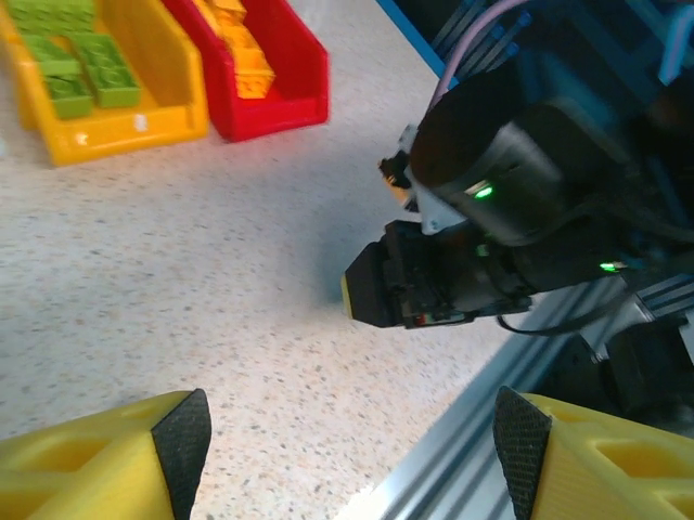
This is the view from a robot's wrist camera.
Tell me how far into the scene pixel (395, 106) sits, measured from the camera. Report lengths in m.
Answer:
About 0.579 m
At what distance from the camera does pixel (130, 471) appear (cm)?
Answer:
About 6.2 cm
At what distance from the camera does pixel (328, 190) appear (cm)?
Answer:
About 43.8 cm
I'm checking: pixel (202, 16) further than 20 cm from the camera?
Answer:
Yes
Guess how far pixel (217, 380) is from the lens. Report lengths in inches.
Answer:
About 11.6 in
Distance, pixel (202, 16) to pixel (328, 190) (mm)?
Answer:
About 188 mm
